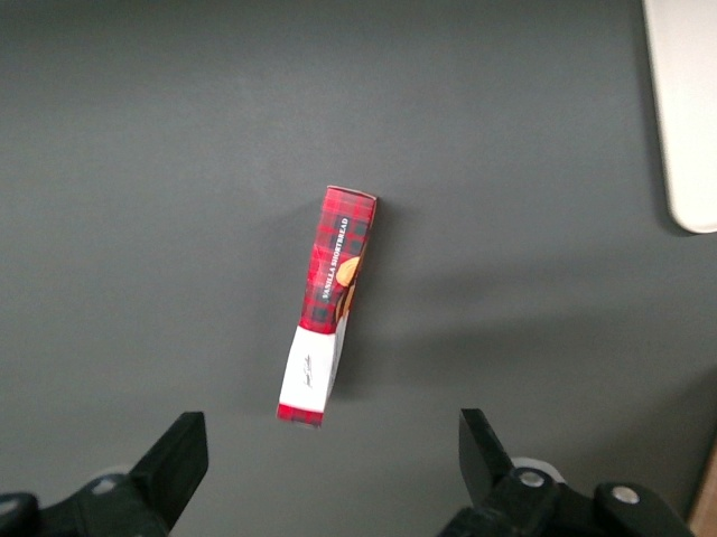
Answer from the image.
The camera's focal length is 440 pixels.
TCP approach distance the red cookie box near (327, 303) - 18.8 centimeters.
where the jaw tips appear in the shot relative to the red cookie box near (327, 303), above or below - Below.
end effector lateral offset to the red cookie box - Left by 1.4 centimeters.
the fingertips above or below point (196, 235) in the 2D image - Below.
